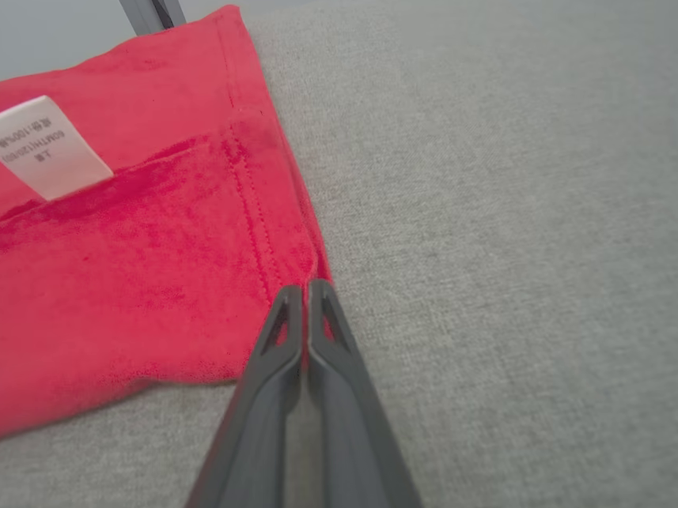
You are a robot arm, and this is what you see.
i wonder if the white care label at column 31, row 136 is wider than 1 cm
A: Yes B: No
A: Yes
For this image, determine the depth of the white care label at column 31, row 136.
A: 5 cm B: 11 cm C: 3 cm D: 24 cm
B: 11 cm
